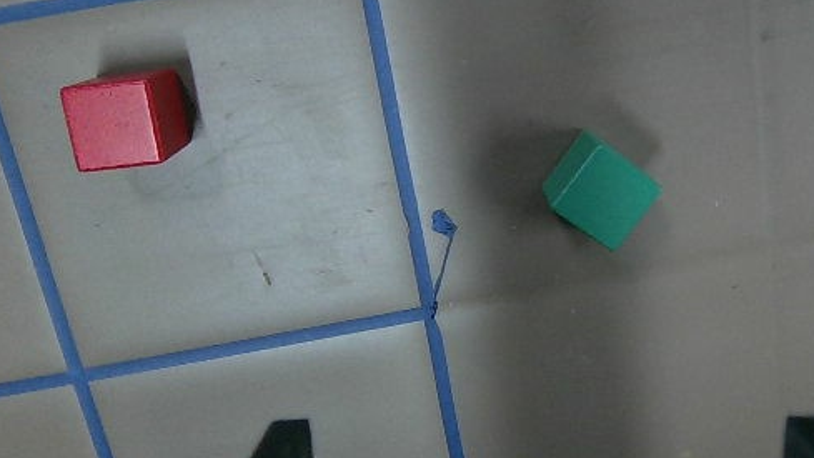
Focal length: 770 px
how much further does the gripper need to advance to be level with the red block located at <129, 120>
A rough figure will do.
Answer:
Approximately 28cm
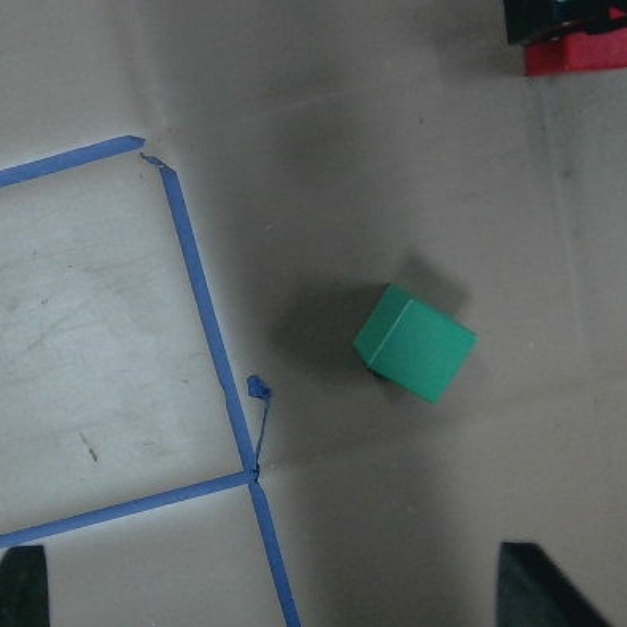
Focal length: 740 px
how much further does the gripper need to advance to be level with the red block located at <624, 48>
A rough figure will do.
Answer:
Approximately 26cm
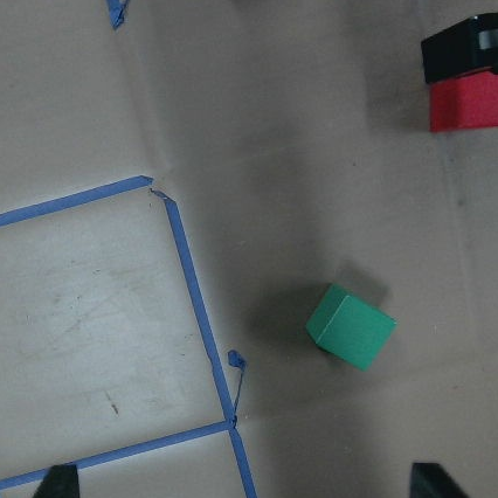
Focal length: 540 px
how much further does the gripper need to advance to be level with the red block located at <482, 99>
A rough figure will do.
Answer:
Approximately 27cm
